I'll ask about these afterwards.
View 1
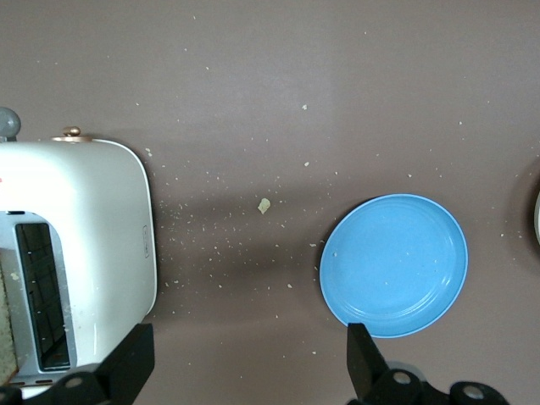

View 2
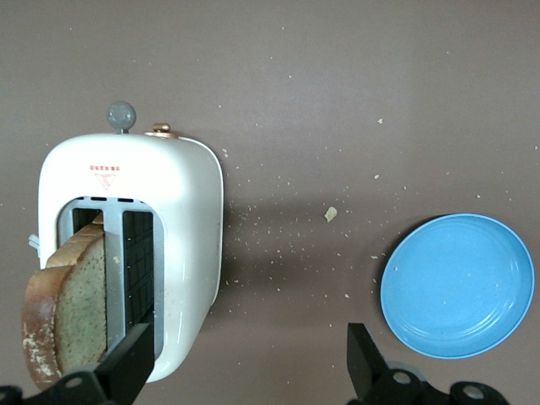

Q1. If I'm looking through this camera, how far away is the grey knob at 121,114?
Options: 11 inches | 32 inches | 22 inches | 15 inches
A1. 11 inches

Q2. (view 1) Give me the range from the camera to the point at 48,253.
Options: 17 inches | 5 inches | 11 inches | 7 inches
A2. 11 inches

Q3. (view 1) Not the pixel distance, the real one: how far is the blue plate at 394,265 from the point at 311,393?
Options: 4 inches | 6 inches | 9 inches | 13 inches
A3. 9 inches

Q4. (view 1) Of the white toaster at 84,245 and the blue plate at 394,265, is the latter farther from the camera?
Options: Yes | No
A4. Yes

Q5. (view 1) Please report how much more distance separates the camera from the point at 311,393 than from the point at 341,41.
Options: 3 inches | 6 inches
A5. 3 inches

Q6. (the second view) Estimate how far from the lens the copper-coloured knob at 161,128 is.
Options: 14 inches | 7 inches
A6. 14 inches

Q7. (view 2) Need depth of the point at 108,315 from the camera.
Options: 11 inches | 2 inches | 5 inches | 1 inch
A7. 11 inches

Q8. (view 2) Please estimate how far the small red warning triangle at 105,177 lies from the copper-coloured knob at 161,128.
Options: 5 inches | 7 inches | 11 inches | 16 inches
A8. 5 inches

